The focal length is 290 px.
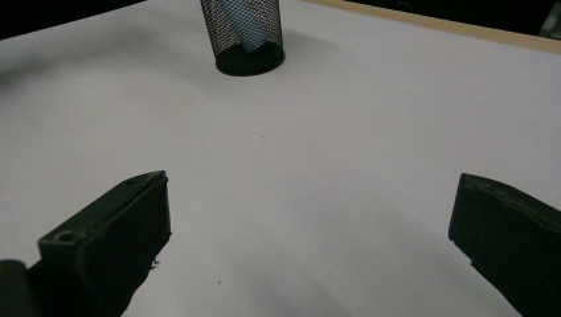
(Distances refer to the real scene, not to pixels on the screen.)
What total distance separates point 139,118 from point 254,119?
4.57 inches

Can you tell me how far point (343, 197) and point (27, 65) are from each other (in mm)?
478

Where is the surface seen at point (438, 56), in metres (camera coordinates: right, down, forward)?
(0.174, -0.112, 0.313)

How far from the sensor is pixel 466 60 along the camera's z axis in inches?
11.89

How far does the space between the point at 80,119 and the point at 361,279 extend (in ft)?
0.981

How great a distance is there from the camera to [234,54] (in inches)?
12.08

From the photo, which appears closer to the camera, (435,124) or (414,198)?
(414,198)

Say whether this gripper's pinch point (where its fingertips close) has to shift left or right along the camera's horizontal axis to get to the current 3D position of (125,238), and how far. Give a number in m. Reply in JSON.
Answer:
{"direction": "left", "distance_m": 0.045}

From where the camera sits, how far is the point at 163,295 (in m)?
0.154

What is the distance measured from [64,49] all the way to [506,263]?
22.15 inches

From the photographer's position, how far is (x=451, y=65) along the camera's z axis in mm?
297

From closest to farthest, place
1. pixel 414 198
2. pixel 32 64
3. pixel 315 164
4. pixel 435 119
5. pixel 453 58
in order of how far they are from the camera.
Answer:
pixel 414 198, pixel 315 164, pixel 435 119, pixel 453 58, pixel 32 64

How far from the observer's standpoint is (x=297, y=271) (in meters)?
0.157

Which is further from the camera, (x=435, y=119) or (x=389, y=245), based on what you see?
(x=435, y=119)

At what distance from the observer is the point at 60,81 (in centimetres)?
35.6

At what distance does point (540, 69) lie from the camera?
0.277 m

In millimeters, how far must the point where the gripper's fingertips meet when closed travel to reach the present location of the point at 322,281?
72

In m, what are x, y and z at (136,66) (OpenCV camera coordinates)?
(-0.181, -0.116, 0.363)

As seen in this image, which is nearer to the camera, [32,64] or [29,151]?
[29,151]

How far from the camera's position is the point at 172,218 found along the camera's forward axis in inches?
7.48

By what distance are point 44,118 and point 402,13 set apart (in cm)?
48.1

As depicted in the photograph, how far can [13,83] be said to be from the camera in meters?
0.363

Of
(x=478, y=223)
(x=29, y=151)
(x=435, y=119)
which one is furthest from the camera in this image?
(x=29, y=151)

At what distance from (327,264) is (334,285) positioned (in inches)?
0.46

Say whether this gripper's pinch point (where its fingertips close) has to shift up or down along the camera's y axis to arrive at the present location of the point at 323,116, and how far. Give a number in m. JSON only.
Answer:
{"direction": "up", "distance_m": 0.043}

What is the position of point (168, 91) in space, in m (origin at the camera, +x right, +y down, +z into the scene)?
(-0.120, -0.072, 0.310)

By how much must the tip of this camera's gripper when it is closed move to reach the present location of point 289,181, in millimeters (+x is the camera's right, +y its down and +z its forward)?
(-2, 10, 91)
